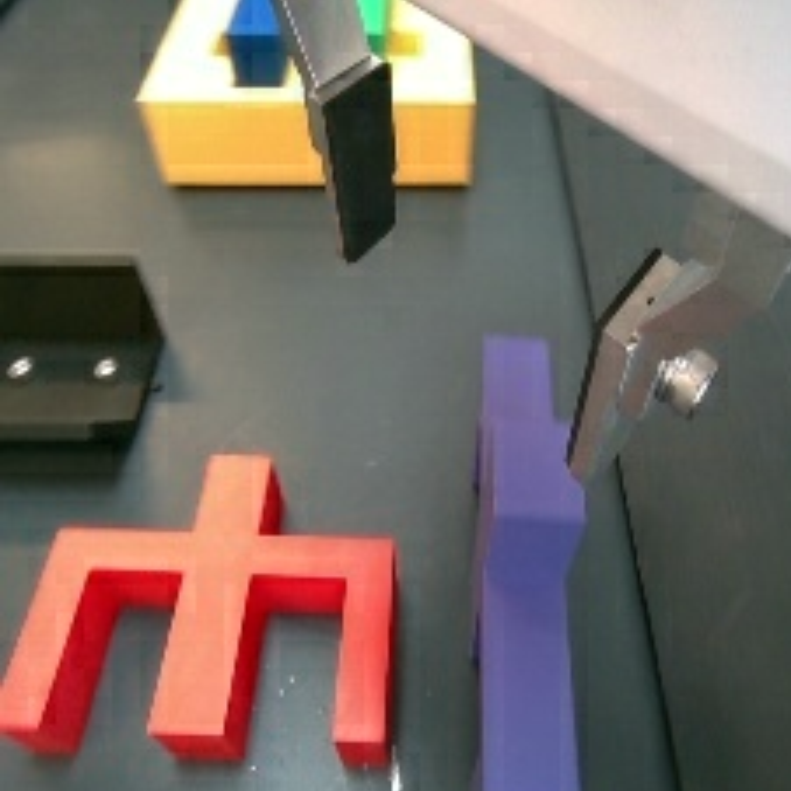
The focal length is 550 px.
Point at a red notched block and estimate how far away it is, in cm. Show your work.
Location: (222, 579)
Endpoints: (37, 599), (394, 615)
Apparent span = sqrt((394 - 37)^2 + (615 - 599)^2) = 357 px
Physical span: about 15.6 cm
Depth = focal length * physical span / apparent span = 550 * 15.6 / 357 = 24.0 cm
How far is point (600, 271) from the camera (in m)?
0.356
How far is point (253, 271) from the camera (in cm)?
37.7
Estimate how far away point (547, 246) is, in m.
0.393
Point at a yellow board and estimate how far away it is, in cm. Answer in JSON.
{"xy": [204, 127], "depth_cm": 38.6}
